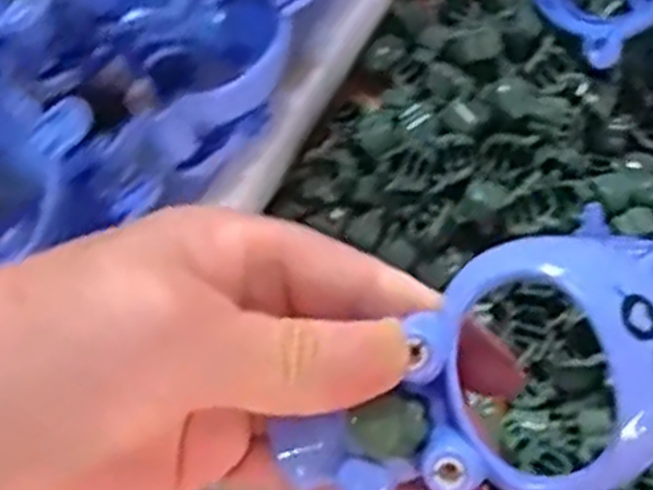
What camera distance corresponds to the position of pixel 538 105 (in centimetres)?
34.4

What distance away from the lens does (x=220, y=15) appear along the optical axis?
331mm

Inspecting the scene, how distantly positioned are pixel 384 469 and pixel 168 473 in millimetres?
51

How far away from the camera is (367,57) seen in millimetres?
377

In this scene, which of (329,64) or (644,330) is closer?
(644,330)

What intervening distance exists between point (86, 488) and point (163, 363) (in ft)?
0.129

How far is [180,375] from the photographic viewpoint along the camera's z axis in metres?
0.190

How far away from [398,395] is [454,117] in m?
0.167

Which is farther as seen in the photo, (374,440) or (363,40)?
(363,40)

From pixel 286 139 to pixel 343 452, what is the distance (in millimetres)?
154

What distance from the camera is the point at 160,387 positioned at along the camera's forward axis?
189 mm

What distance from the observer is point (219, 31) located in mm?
332

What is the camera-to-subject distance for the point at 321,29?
0.343 m

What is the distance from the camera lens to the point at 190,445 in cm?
22.1

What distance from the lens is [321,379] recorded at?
7.65 inches

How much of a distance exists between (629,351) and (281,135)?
0.175 m

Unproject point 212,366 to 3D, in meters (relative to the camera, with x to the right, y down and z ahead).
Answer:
(-0.023, 0.025, 0.191)

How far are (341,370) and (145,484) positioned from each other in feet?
0.187

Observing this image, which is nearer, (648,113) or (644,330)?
(644,330)

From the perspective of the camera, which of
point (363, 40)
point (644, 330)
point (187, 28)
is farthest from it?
point (363, 40)

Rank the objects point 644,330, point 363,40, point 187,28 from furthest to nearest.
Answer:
point 363,40 → point 187,28 → point 644,330

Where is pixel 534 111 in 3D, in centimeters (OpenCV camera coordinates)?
(7.7, -4.9, 34.5)

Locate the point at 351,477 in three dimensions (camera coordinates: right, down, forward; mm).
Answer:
(6, 52, 208)
